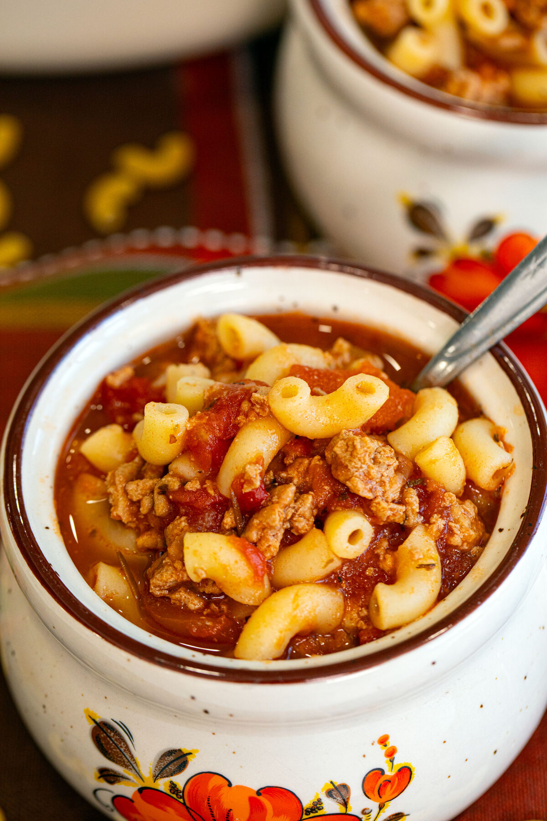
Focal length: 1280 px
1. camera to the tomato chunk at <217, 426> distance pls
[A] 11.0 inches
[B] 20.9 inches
[A]
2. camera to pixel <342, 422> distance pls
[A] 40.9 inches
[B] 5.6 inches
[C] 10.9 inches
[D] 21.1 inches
[C]
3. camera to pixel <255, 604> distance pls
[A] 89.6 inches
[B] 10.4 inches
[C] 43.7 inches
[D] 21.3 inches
[B]
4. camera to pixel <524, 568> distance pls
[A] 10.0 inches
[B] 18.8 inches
[A]
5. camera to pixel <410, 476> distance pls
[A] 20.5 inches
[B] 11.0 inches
[B]
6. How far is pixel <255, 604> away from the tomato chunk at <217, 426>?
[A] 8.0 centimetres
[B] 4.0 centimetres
[B]
